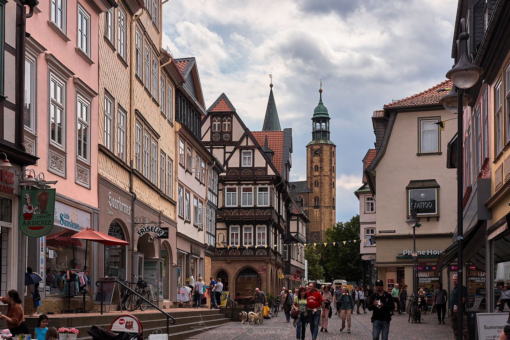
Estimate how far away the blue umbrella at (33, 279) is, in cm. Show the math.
Edge pixels: (24, 279), (42, 279)
Actual size ≈ 36.8 cm
Size in pixels = 42 - 24 = 18 px
Focal length ≈ 670 px
Distance from the camera = focal length * actual size / size in pixels = 670 * 36.8 / 18 = 1369.8 cm
